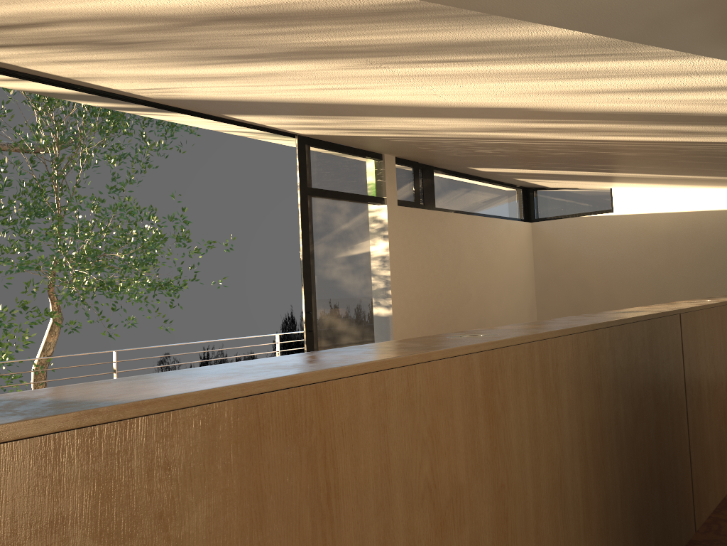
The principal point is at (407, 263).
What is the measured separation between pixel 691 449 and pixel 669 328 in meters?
0.58

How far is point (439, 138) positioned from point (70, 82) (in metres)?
2.54

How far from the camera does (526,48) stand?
2.49m

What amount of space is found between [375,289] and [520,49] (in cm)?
365

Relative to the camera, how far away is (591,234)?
787 cm

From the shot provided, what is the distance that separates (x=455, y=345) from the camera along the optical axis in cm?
146

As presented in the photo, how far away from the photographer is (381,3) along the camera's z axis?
211 centimetres

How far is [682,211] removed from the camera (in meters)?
7.20

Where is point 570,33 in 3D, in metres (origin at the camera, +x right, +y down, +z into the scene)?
(0.59, -0.83, 2.27)

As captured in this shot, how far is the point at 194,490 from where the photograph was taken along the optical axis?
2.89 ft

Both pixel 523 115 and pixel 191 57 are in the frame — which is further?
pixel 523 115

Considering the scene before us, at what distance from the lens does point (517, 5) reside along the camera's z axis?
208 centimetres

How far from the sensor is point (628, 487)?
2158mm

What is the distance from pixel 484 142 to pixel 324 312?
1.95 meters

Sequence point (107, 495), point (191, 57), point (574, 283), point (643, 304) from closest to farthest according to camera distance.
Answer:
point (107, 495) < point (191, 57) < point (643, 304) < point (574, 283)

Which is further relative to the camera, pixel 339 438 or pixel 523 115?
pixel 523 115

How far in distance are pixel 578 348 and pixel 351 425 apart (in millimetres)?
1008

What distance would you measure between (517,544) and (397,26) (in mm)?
1788

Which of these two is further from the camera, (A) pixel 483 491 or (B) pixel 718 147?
(B) pixel 718 147

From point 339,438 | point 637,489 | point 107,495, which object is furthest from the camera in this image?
point 637,489

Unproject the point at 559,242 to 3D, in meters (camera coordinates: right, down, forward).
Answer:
(1.97, -0.27, 8.14)

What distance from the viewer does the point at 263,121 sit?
470cm

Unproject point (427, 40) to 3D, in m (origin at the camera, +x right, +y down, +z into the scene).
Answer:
(0.08, -0.88, 2.48)
